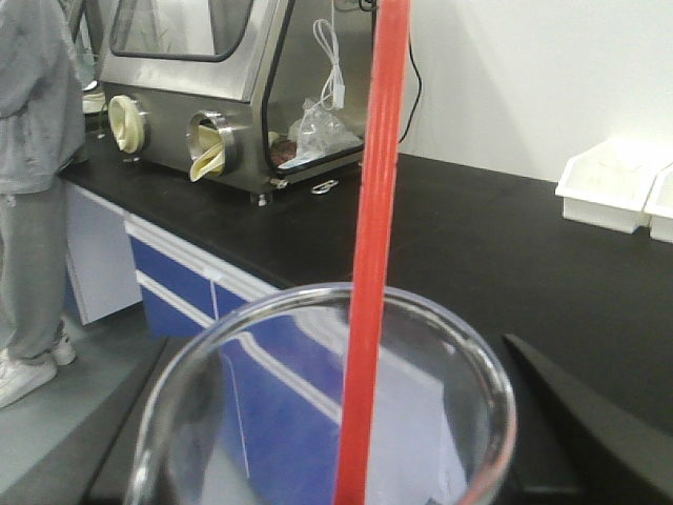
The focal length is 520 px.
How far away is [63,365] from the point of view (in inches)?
74.31

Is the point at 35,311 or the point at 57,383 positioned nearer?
the point at 35,311

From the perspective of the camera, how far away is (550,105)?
1.199 metres

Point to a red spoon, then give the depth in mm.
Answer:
[370, 263], 84 mm

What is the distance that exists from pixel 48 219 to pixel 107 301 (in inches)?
23.44

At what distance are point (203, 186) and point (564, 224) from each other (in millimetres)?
833

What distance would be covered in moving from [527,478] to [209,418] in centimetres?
6.3

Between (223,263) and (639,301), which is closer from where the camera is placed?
(639,301)

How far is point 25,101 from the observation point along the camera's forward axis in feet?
4.478

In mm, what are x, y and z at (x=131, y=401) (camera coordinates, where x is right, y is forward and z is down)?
(-36, 94, 30)

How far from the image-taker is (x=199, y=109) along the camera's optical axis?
1.168m

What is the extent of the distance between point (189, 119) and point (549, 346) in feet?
2.999

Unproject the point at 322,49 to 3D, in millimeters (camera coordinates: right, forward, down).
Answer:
(-30, 1222, -435)

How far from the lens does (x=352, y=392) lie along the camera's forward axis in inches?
3.45

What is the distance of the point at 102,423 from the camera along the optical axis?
87 mm

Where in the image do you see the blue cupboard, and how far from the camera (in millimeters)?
[179, 283], 1165 millimeters

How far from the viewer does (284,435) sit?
0.414 feet

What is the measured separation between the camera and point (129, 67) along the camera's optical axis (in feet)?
4.409

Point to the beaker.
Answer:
(262,421)

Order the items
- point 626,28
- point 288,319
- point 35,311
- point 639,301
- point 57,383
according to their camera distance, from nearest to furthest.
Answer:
point 288,319 → point 639,301 → point 626,28 → point 35,311 → point 57,383

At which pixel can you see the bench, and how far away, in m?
(495, 242), 0.952 m
